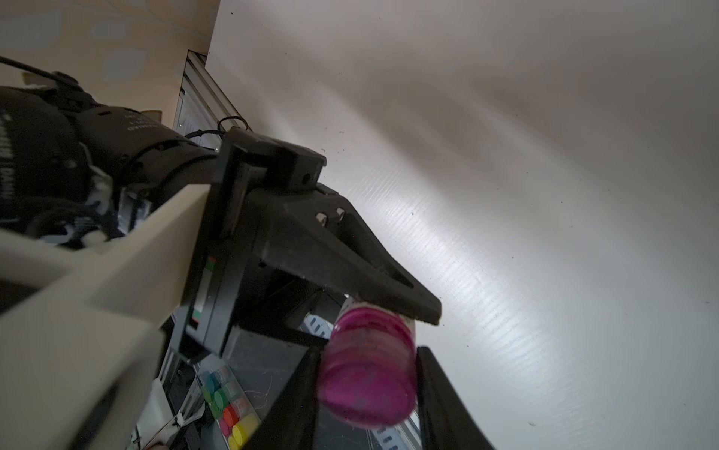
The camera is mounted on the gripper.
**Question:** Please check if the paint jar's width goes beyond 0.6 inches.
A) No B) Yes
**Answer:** B

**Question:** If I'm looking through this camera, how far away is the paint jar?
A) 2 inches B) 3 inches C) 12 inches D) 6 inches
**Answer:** B

